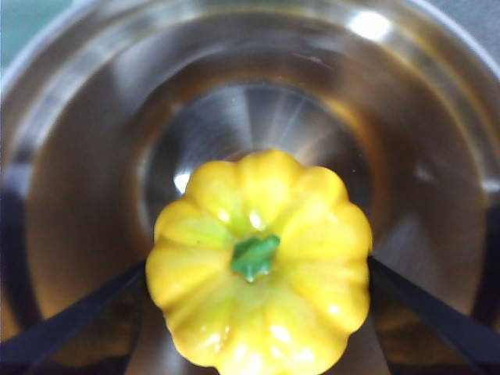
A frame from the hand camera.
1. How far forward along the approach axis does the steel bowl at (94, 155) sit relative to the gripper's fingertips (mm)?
~33 mm.
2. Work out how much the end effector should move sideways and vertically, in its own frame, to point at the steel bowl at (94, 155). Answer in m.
0.065 m left, then 0.032 m up.
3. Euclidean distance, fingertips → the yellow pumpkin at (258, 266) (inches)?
~1.0 in.
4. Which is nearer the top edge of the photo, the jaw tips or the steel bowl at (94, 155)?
The steel bowl at (94, 155).
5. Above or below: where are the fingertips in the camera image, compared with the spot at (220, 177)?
Below.
